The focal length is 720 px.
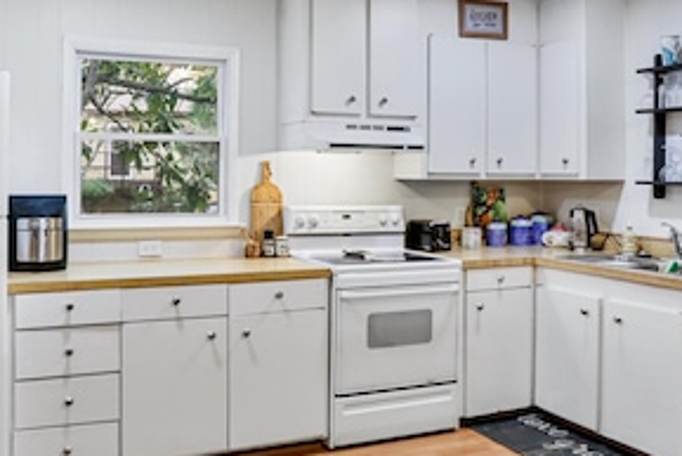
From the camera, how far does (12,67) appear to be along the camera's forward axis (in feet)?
11.3

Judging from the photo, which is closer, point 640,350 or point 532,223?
point 640,350

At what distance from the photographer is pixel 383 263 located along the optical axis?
378 centimetres

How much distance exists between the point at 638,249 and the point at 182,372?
271 cm

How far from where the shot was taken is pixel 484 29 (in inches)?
173

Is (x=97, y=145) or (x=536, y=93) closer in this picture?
(x=97, y=145)

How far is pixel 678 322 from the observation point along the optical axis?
330 centimetres

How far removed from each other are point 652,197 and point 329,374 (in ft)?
7.04

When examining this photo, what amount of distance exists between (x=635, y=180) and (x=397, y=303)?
1.70 meters

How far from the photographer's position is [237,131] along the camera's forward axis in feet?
13.1

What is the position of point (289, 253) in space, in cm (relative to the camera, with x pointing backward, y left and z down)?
(-401, 30, 13)

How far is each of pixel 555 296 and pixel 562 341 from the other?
23cm

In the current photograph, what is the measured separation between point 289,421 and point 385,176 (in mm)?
1627

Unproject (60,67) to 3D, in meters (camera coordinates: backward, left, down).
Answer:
(-3.56, 1.46, -0.83)

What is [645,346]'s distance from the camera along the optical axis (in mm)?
3459

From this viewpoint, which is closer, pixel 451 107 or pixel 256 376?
pixel 256 376

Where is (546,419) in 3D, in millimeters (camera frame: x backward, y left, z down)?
(-4108, -1091, 1018)

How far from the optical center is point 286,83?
13.2 ft

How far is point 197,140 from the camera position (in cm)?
396

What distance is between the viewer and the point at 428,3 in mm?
4187

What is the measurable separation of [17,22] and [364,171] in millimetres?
2106
